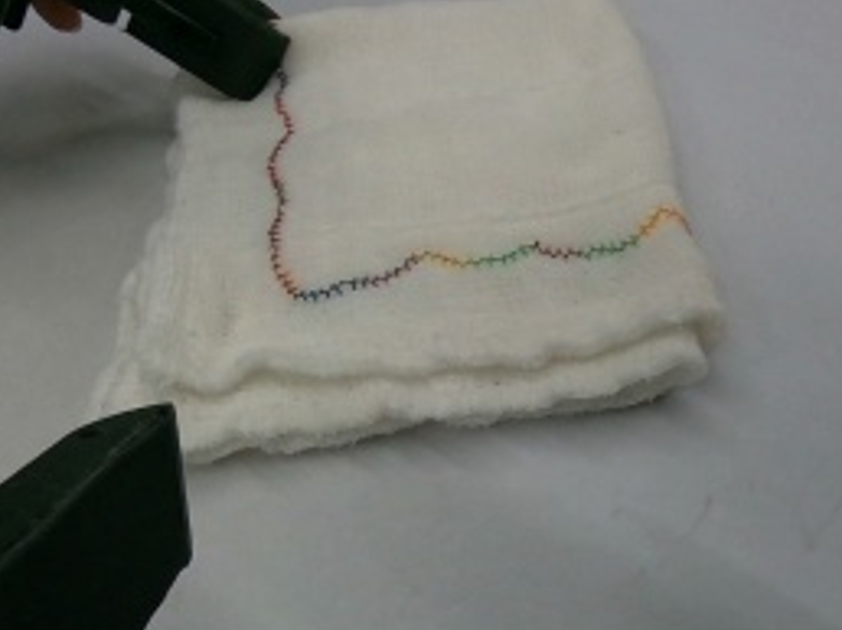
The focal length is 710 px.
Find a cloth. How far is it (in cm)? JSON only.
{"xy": [422, 262], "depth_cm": 16.1}
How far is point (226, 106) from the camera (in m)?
0.21
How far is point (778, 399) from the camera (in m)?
0.15
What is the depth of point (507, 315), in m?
0.15
